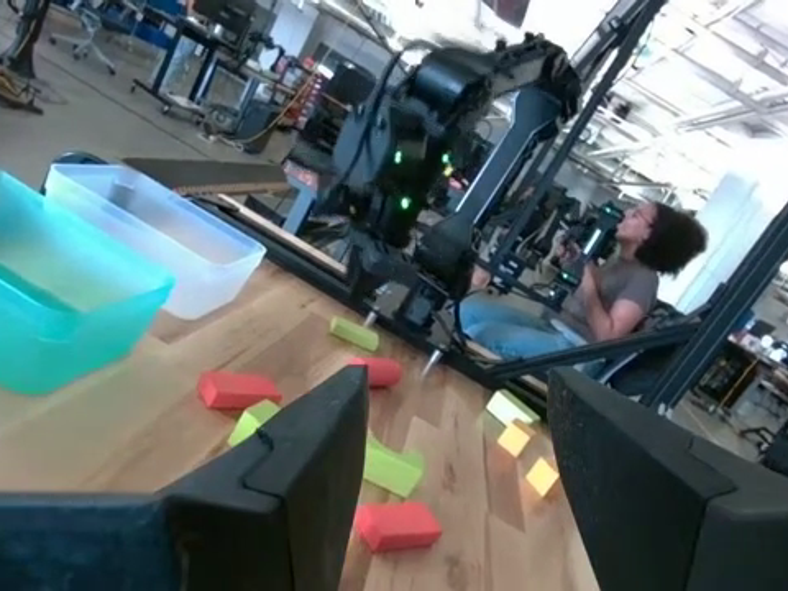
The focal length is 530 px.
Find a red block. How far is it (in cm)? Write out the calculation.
Pixel: (394, 526)
Endpoints: (396, 503), (399, 548)
Span in pixels = sqrt((399 - 396)^2 + (548 - 503)^2) = 45 px
Physical span: about 3.2 cm
Distance = focal length * physical span / span in pixels = 530 * 3.2 / 45 = 37.7 cm
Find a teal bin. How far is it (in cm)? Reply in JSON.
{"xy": [66, 289], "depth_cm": 42.4}
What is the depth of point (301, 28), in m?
4.292
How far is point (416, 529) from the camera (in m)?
0.384
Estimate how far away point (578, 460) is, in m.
0.092
